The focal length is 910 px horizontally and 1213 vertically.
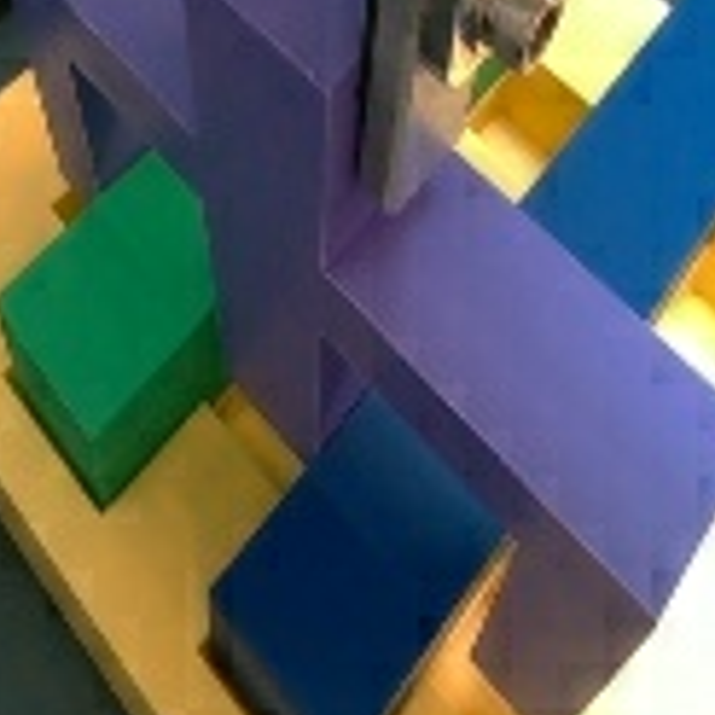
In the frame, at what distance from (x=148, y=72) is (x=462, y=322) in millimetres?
68

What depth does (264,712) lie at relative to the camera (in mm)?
196

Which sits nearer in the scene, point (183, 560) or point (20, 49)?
point (183, 560)

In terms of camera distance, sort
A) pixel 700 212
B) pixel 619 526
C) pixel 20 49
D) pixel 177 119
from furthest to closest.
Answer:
1. pixel 20 49
2. pixel 700 212
3. pixel 177 119
4. pixel 619 526

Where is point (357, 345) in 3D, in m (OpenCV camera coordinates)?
(0.000, -0.002, 0.158)

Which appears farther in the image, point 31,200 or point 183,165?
point 31,200

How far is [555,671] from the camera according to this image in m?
0.17

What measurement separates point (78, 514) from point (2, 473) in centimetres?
2.1

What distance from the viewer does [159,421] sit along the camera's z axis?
0.21 metres

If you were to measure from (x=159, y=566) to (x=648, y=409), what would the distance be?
0.384 feet

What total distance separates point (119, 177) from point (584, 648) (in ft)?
0.45

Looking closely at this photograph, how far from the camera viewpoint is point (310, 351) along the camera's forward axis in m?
0.17

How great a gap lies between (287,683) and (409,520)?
0.117 ft

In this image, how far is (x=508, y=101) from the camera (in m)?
0.30

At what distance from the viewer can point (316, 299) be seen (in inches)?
6.30

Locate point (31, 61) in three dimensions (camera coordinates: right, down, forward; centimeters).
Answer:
(-7.6, -5.2, 20.3)

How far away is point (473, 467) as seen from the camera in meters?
0.15

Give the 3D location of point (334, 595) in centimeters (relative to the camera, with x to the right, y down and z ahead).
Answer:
(-0.5, 3.5, 18.5)

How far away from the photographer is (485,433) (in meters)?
0.14

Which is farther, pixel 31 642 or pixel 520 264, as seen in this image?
pixel 31 642

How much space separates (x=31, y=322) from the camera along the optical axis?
199mm

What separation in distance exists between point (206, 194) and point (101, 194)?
0.06 metres

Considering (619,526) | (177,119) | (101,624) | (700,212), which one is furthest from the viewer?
(700,212)
